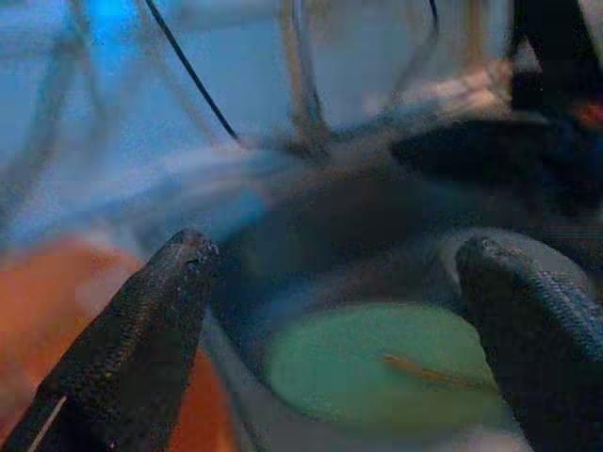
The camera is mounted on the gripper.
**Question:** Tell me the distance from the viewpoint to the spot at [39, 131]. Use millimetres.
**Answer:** Approximately 412 millimetres.

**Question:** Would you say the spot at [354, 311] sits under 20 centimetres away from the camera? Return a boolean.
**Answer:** False

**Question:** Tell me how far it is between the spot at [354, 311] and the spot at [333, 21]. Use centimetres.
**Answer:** Around 39.8 centimetres, point to point.

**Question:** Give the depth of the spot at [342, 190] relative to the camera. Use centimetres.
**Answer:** 51.6 centimetres, roughly.

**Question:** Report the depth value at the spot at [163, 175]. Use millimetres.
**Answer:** Roughly 494 millimetres.

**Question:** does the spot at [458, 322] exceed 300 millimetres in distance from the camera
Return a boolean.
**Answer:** True

